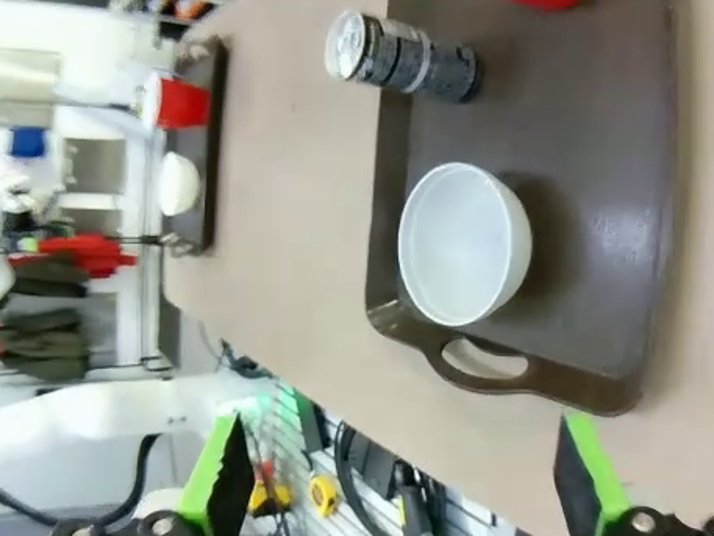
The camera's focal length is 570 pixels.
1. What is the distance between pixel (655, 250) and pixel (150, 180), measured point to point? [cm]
As the crow flies, pixel (655, 250) to pixel (150, 180) is 415 cm.
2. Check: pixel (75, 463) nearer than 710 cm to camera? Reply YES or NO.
YES
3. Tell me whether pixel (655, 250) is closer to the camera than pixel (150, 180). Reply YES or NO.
YES
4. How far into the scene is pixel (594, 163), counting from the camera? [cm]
In this image, the depth of pixel (594, 163) is roughly 35 cm.
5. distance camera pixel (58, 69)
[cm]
Pixel (58, 69) has a depth from the camera of 350 cm.
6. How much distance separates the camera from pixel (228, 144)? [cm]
Measured from the camera, pixel (228, 144) is 90 cm away.
